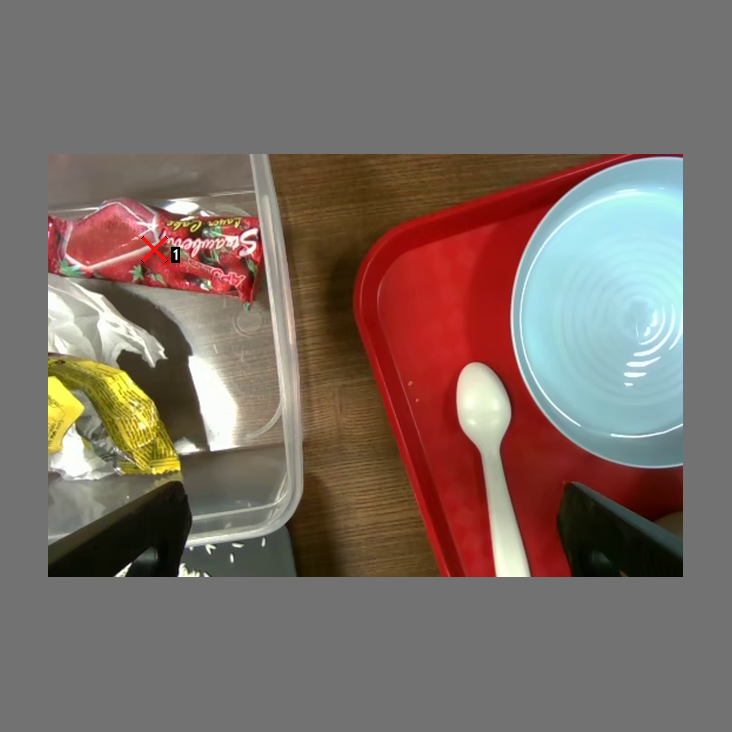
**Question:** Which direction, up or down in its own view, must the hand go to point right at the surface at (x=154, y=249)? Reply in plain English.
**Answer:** In the picture, up.

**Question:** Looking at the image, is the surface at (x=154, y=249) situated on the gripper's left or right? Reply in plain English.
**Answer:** From what I can see, left.

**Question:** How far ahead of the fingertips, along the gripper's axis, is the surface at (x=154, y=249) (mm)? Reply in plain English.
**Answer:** The surface at (x=154, y=249): 143 mm.

